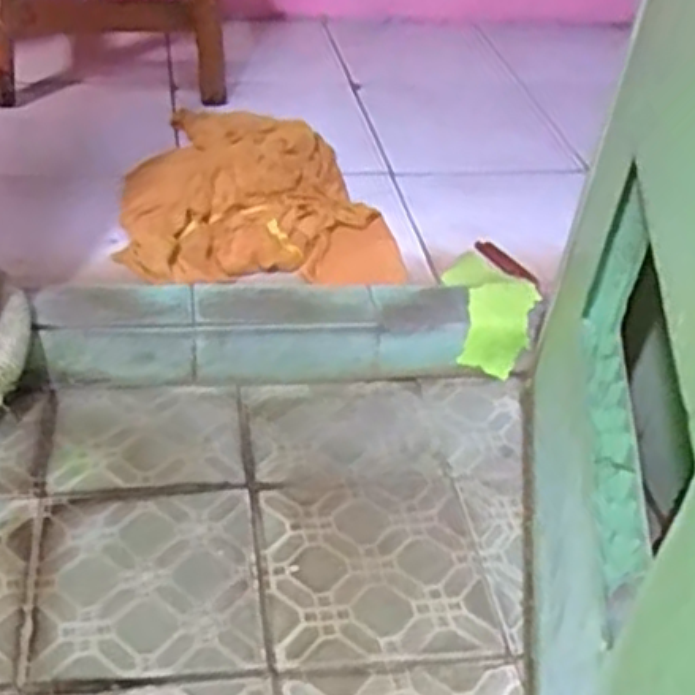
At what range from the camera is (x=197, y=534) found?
88.7cm

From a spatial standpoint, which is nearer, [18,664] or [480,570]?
[18,664]

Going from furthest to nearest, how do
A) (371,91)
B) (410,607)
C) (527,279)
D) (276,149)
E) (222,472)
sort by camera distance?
(371,91) → (276,149) → (527,279) → (222,472) → (410,607)

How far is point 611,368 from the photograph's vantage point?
803mm

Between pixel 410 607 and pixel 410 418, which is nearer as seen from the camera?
pixel 410 607

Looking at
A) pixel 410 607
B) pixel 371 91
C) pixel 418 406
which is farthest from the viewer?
pixel 371 91

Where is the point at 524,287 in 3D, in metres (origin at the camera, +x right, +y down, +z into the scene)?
(0.216, -0.074, 1.172)

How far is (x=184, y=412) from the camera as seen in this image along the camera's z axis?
1022 millimetres

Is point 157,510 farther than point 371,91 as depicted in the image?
No

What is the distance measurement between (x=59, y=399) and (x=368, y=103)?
879mm

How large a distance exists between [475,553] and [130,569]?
12.62 inches

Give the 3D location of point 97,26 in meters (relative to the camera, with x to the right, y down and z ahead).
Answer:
(-0.426, -0.547, 1.573)

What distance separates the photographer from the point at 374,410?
3.420ft

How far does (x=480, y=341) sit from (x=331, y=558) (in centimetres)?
33.9

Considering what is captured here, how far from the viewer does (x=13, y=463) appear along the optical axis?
0.94 meters

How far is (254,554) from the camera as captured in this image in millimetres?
871

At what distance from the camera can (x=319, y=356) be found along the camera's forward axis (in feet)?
3.49

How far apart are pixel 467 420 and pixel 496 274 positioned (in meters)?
0.23

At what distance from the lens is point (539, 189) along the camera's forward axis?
4.583 ft

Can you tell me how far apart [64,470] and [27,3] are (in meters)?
0.96

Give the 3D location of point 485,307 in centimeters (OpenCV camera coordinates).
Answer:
(16.0, -4.6, 111.6)

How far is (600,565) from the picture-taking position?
641 millimetres

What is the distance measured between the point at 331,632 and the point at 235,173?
67.7cm
